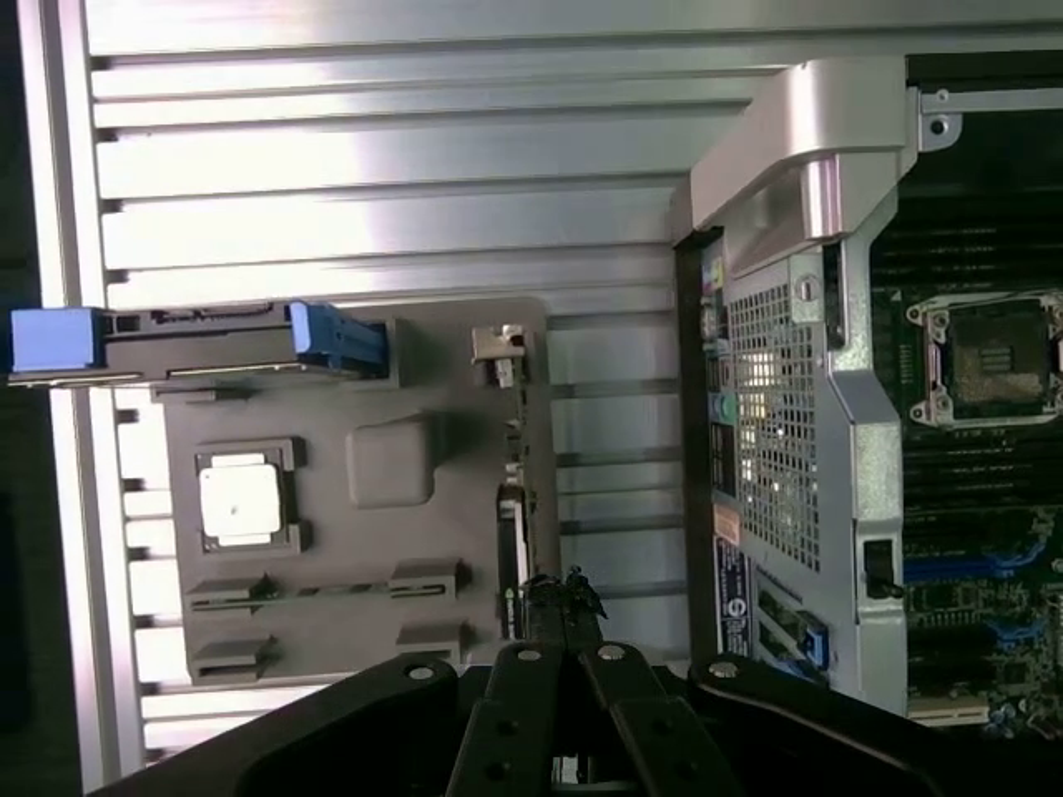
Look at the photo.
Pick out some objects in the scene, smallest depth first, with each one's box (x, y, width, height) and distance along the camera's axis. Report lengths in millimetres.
- silver computer case: [673, 58, 247, 654]; 255 mm
- green computer motherboard: [872, 196, 191, 543]; 363 mm

